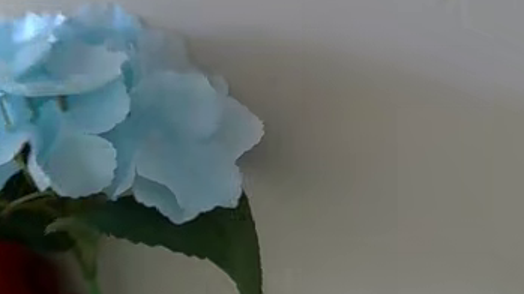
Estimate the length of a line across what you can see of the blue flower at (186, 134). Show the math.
Real span ≈ 4.9 cm
Edges: (155, 208), (210, 81)
Apparent span = √((210 - 155)² + (208 - 81)²) = 138 px
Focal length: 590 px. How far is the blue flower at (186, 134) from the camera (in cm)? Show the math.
Depth = focal length · real span / apparent span = 590 · 4.9 / 138 = 20.9 cm
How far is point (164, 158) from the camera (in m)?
0.21
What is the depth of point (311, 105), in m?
0.25
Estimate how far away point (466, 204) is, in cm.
23.7
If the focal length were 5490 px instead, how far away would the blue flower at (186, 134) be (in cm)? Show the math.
Depth = focal length · real span / apparent span = 5490 · 4.9 / 138 = 194.9 cm
